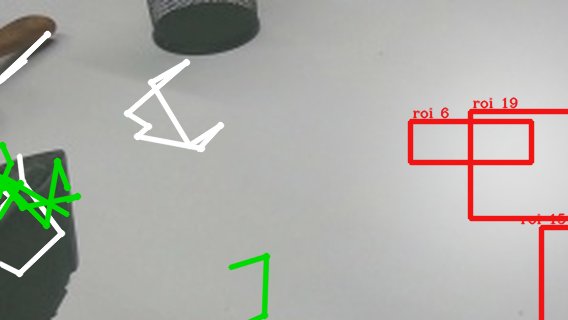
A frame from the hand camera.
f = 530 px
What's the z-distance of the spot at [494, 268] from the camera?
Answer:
21.5 centimetres
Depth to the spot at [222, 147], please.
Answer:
28.7 centimetres
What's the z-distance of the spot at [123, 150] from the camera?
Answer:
28.9 centimetres
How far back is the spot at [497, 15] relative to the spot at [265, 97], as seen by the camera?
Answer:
7.3 centimetres
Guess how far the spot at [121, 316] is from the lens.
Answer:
20.6 centimetres
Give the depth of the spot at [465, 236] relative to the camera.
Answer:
22.9 centimetres
